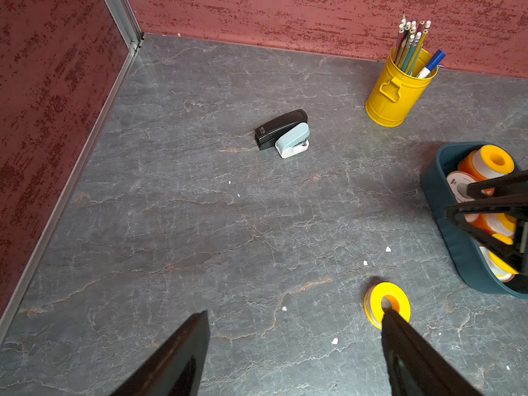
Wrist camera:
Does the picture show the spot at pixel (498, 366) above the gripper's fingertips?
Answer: no
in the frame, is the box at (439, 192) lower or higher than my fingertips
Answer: higher
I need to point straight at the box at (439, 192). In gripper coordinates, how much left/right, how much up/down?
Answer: 25 centimeters right, 8 centimeters down
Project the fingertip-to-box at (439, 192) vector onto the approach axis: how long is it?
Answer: 28 centimeters
